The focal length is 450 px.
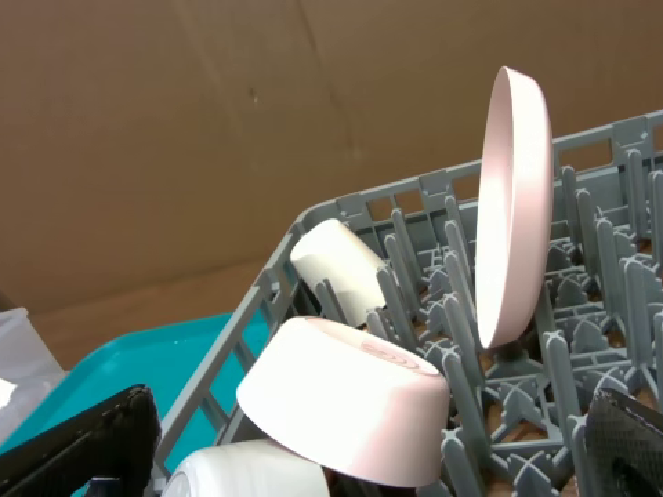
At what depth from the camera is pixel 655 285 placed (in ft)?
0.988

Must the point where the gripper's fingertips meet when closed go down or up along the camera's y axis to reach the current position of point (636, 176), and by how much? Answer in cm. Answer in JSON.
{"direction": "up", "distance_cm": 10.1}

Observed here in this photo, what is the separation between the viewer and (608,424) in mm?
82

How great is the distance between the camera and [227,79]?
0.590 m

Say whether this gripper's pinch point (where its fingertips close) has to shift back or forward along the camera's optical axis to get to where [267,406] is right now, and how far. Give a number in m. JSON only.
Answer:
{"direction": "forward", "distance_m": 0.115}

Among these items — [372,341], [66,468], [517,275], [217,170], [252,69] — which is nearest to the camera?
[66,468]

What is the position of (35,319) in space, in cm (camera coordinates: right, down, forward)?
(-54.4, 13.1, 87.2)

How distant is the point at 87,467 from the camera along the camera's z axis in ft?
0.252

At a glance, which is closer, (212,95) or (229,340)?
(229,340)

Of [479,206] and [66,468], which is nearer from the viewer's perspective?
[66,468]

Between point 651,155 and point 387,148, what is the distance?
30.0cm

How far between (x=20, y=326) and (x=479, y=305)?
1.645 ft

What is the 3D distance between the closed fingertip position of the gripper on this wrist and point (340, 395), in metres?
0.112

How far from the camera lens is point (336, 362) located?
0.687ft

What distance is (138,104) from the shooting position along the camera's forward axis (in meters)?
0.638

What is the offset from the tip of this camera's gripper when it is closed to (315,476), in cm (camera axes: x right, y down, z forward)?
(-1.4, 6.0, 9.2)

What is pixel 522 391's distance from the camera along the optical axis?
10.89 inches

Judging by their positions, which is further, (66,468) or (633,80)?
(633,80)

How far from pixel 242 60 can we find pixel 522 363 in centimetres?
48.4

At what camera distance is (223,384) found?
17.57 inches

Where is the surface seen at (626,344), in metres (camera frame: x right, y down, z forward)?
(0.188, 0.061, 0.269)

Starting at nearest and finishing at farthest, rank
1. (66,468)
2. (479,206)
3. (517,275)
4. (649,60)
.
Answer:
(66,468) → (517,275) → (479,206) → (649,60)

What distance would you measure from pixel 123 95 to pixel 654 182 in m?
0.637

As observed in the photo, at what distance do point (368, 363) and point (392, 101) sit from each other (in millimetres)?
423

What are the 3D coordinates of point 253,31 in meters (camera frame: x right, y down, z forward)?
(-0.093, -0.264, 0.551)

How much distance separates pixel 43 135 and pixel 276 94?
381 mm

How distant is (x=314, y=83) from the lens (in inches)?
22.28
